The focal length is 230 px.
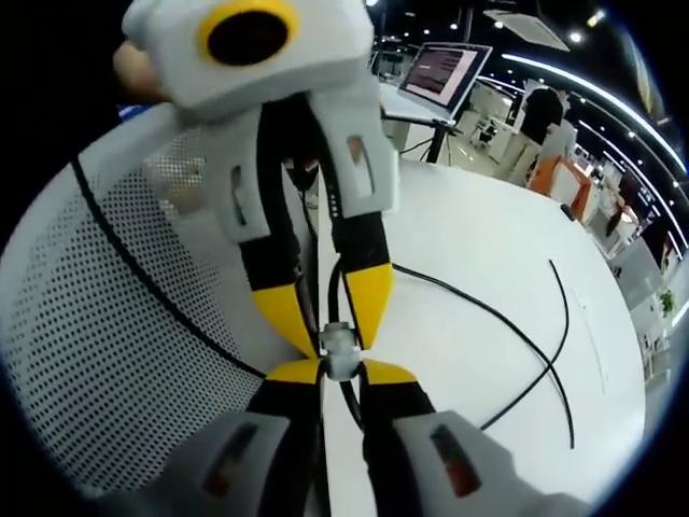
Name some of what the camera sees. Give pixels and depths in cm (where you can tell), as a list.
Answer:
- gland (339, 351): 11.2 cm
- black cable (351, 404)

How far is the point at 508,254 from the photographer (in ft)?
1.188

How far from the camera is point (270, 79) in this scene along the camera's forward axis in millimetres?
55

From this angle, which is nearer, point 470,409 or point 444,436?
point 444,436

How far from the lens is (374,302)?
3.78 inches

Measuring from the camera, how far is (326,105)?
7.6cm

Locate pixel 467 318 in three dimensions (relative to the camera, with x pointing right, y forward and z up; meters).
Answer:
(0.164, 0.264, -0.076)

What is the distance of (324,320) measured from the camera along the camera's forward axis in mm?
245

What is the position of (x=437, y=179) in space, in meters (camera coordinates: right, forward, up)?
(0.234, 0.511, 0.205)

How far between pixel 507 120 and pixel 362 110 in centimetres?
513.7

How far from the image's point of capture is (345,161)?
83 millimetres

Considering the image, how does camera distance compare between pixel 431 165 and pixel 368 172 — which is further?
pixel 431 165

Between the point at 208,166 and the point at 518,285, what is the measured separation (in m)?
0.440

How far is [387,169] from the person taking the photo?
0.275 ft

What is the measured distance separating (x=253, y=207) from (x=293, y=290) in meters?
0.038

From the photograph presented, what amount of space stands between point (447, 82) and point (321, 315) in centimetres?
61.9

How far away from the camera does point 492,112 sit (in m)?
3.329

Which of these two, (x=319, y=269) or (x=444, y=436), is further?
(x=319, y=269)
